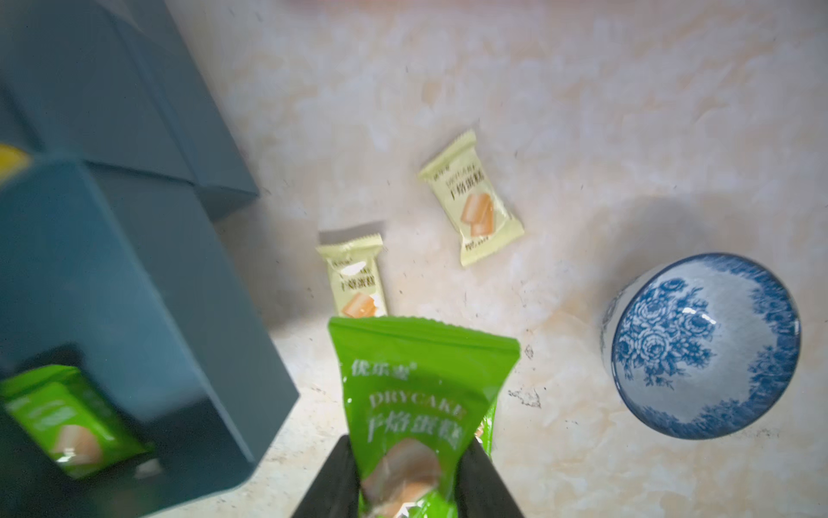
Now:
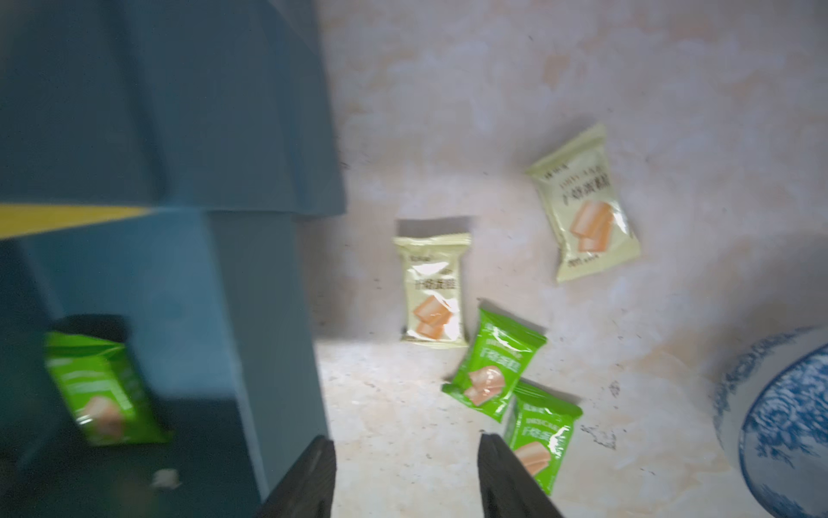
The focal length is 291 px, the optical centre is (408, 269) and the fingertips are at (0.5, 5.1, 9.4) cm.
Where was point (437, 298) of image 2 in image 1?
[362, 295]
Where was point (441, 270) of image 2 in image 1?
[361, 270]
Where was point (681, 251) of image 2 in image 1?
[555, 224]
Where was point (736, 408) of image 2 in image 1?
[607, 344]
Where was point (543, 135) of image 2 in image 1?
[430, 146]
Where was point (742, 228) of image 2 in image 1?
[599, 199]
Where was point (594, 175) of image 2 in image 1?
[471, 171]
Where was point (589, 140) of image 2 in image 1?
[463, 145]
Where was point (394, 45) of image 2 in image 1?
[296, 85]
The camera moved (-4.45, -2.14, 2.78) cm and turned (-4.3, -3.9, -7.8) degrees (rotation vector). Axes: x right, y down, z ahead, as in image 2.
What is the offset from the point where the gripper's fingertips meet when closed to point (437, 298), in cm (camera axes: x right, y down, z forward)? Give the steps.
Match in image 1: (362, 295)
Lens distortion: small
With the camera's turn undone = (362, 295) rotated by (4.3, 3.9, 7.8) degrees = (381, 268)
Parallax in x = 381 - 437 = -56 px
Pixels from centre = 381 - 408 = -27 px
Depth = (focal length · move right - pixels from centre · move ahead) / parallax = (291 · (-4.45) - (-27) · 2.78) / (-56) = (-1294.95 - (-75.06)) / (-56) = -1219.89 / (-56) = 21.8 cm
Right of the camera ≈ 2.2 cm
Down from the camera ≈ 2.0 cm
Offset = (right, down, depth) - fingertips = (2.2, 2.0, 21.8) - (0.5, 5.1, 9.4) = (1.7, -3.1, 12.4) cm
Between the fingers? no
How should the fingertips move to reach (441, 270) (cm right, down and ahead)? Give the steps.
Match in image 1: (361, 270)
Lens distortion: small
With the camera's turn undone = (361, 270) rotated by (4.3, 3.9, 7.8) degrees = (383, 243)
Parallax in x = 383 - 441 = -58 px
Pixels from centre = 383 - 408 = -25 px
Depth = (focal length · move right - pixels from centre · move ahead) / parallax = (291 · (-4.45) - (-25) · 2.78) / (-58) = (-1294.95 - (-69.5)) / (-58) = -1225.45 / (-58) = 21.1 cm
Right of the camera = (x - centre x) · depth / focal length = (441 - 408) · 21.1 / 291 = 2.4 cm
Down from the camera = (y - centre y) · depth / focal length = (270 - 269) · 21.1 / 291 = 0.1 cm
Offset = (right, down, depth) - fingertips = (2.4, 0.1, 21.1) - (0.5, 5.1, 9.4) = (1.9, -5.0, 11.7) cm
Between the fingers? no
